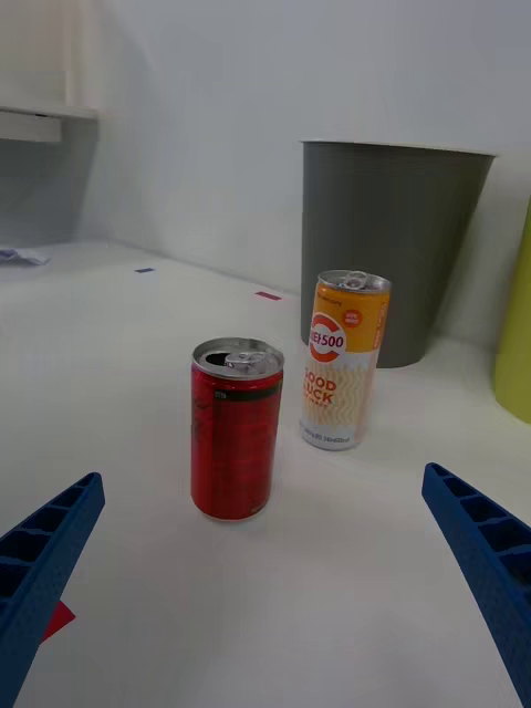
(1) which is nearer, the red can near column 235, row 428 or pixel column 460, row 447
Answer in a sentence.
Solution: Measured from the camera, the closer of the red can near column 235, row 428 and pixel column 460, row 447 is the red can near column 235, row 428.
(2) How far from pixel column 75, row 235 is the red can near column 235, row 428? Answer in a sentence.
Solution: Measured in 3D, the distance from the red can near column 235, row 428 to pixel column 75, row 235 is 101.4cm.
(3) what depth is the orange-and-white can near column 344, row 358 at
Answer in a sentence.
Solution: By my estimate, the orange-and-white can near column 344, row 358 is 30.8cm from the camera.
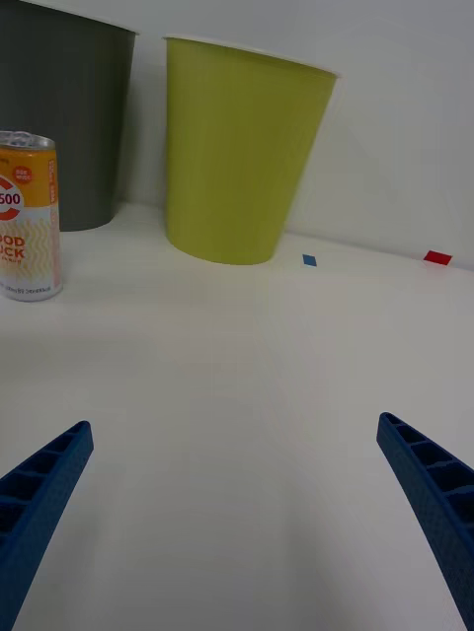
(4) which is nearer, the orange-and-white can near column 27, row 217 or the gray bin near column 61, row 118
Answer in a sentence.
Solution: Measured from the camera, the closer of the orange-and-white can near column 27, row 217 and the gray bin near column 61, row 118 is the orange-and-white can.
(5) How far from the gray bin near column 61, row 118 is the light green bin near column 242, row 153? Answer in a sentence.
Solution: Measured in 3D, the distance from the light green bin near column 242, row 153 to the gray bin near column 61, row 118 is 19.9cm.
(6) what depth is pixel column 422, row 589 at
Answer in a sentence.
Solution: By my estimate, pixel column 422, row 589 is 20.1cm from the camera.
